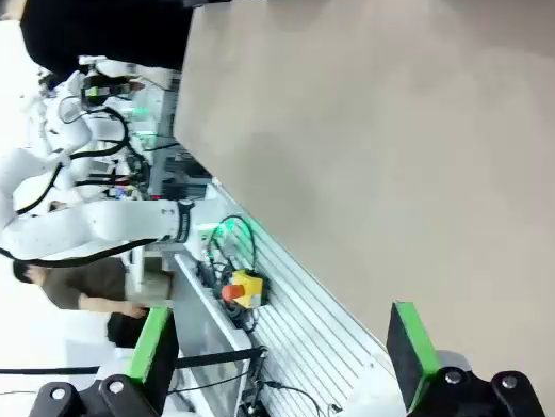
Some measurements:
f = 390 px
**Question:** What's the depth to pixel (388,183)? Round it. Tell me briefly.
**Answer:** Pixel (388,183) lies at roughly 17 inches from the camera.

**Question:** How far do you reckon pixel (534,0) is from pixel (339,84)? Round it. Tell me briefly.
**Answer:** Measured in 3D, the distance from pixel (534,0) to pixel (339,84) is 11 inches.

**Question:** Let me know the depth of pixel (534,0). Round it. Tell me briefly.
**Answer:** The distance between the lens and pixel (534,0) is 10 inches.

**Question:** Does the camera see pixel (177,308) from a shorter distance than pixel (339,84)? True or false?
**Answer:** false

